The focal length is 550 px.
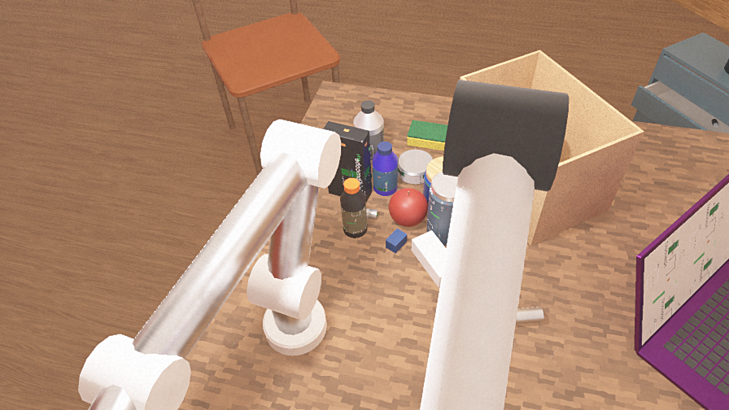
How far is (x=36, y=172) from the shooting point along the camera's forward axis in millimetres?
2387

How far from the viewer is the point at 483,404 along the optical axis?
0.961 ft

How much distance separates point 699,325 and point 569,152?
1.396 feet

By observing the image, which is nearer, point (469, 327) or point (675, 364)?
point (469, 327)

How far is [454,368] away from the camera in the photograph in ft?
0.976

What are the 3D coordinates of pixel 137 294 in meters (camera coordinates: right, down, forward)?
(-0.808, 0.317, 1.948)

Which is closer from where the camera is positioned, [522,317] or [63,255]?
[522,317]

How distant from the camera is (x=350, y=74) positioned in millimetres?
2773

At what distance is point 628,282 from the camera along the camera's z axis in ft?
3.409

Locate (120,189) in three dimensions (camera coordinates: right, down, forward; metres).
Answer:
(-1.024, -0.063, 2.295)

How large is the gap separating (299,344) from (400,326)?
18.6 cm

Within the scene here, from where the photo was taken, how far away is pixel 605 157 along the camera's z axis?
0.995 metres

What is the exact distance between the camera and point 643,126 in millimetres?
1328

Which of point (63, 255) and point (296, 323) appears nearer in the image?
point (296, 323)

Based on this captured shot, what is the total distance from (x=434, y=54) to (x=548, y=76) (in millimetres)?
1763

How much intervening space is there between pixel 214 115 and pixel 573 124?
186.6 centimetres

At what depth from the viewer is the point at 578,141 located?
1.156 m
